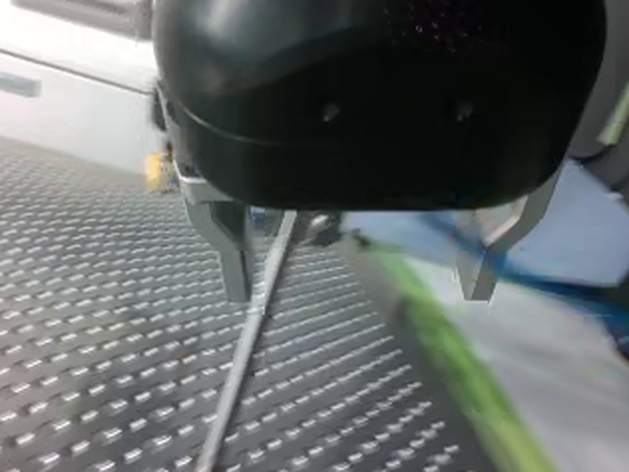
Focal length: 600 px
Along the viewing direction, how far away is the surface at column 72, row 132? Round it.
~1.05 metres
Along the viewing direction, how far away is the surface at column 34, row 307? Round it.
~0.32 metres
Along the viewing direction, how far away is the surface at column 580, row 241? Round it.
~0.88 metres
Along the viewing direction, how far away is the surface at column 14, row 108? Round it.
~1.02 metres
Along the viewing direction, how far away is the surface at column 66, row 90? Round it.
~1.03 metres
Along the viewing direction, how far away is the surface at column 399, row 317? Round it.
~0.47 metres
